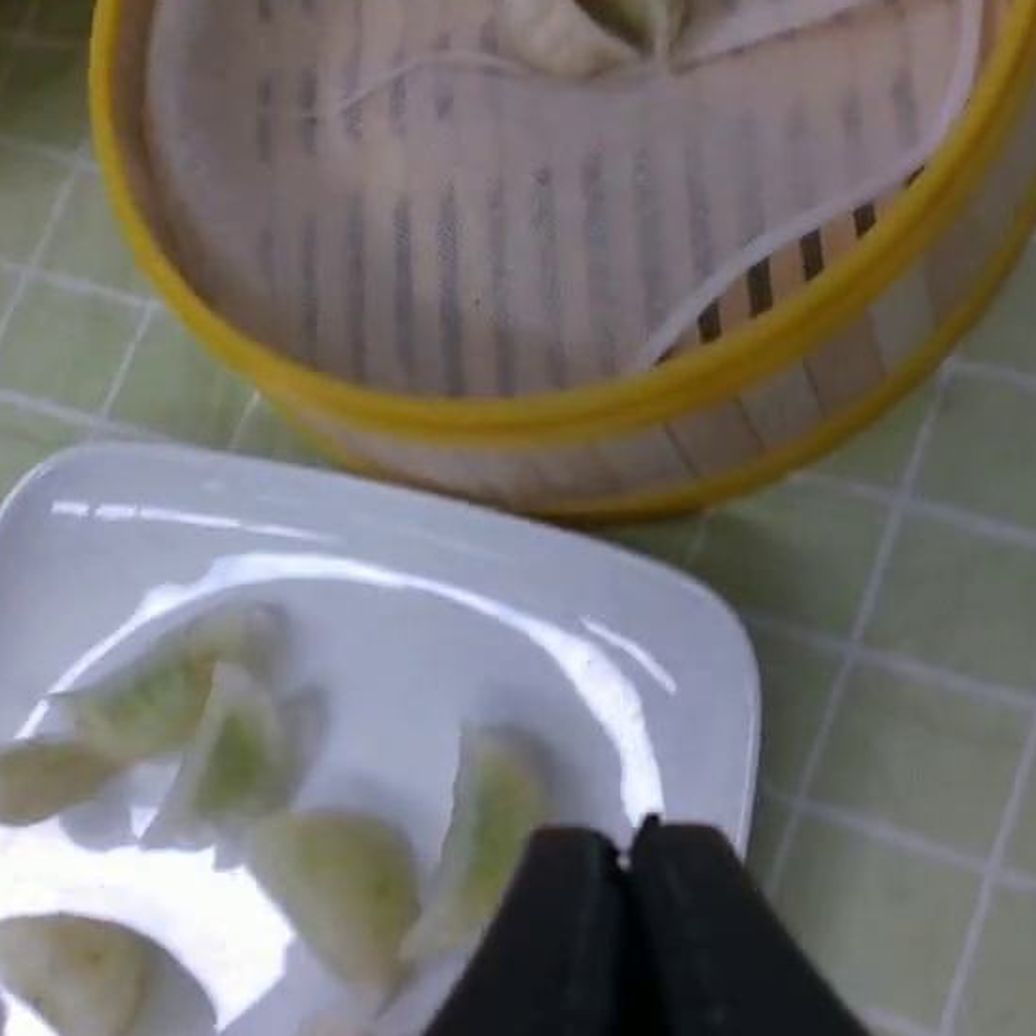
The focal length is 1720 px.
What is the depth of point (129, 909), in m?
0.451
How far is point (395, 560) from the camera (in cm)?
46.0
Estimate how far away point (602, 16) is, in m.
0.468
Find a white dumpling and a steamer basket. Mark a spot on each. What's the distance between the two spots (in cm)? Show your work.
White dumpling: at (331, 854), depth ≈ 42.9 cm
Steamer basket: at (634, 446), depth ≈ 41.1 cm
Gap in the image plane ≈ 12.6 cm
Depth gap = 42.9 - 41.1 = 1.8 cm
Straight-line distance = √(gap in the image plane² + depth gap²) = √(12.6² + 1.8²) = 12.7 cm
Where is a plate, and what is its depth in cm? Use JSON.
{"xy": [465, 613], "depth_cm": 45.1}
